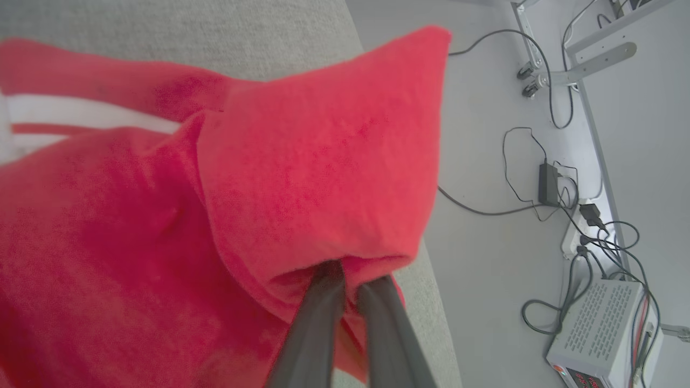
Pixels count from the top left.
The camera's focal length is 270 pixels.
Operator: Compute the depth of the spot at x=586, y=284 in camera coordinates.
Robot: About 17.7 inches from the camera.
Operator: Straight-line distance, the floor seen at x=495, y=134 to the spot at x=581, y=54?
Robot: That's roughly 10.0 inches.
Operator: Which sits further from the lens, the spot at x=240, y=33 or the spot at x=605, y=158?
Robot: The spot at x=605, y=158, by depth.
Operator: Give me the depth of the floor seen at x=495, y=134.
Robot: 16.1 inches or so.
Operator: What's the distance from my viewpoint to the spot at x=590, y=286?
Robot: It's 17.7 inches away.
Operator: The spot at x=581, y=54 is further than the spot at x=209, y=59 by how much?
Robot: It's 11.5 inches deeper.
